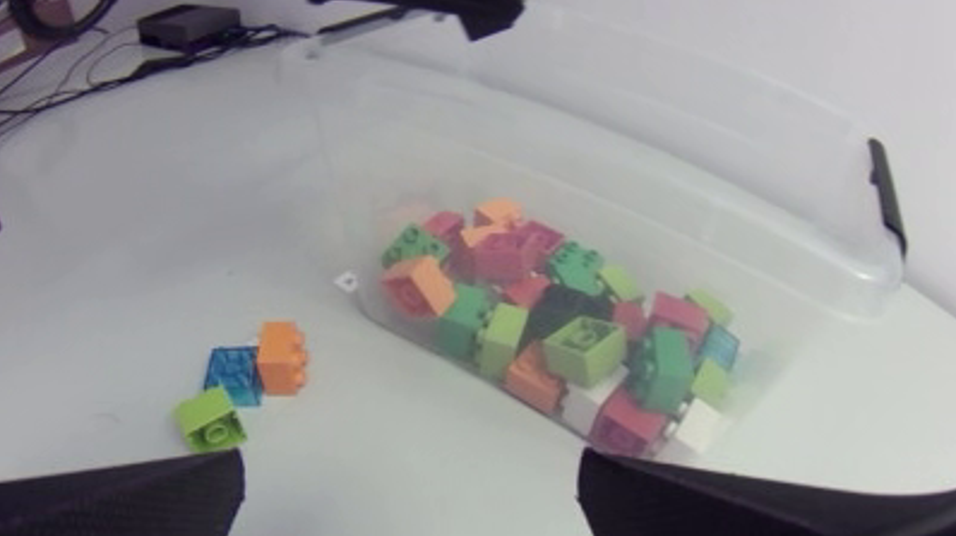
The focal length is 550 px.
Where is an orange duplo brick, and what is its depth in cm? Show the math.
Position in the image: (282, 342)
Edge pixels: (283, 323), (283, 392)
Size in pixels = 392 - 323 = 69 px
Physical size ≈ 4.0 cm
Depth = focal length × physical size / size in pixels = 550 × 4.0 / 69 = 31.9 cm
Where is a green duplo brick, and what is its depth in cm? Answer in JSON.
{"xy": [587, 347], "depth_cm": 24.1}
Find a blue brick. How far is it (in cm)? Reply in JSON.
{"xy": [234, 361], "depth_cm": 31.1}
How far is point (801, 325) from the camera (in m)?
0.157
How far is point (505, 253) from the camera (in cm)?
23.5
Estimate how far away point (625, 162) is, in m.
0.157
